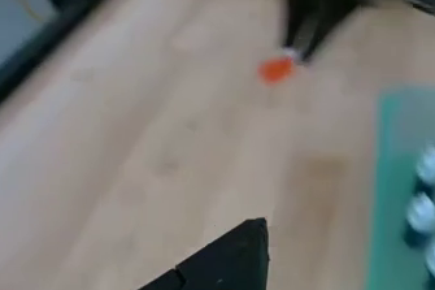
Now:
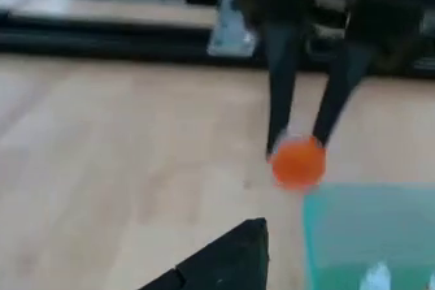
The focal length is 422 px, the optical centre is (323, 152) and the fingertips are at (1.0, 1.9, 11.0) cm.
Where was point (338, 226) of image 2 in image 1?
[409, 122]
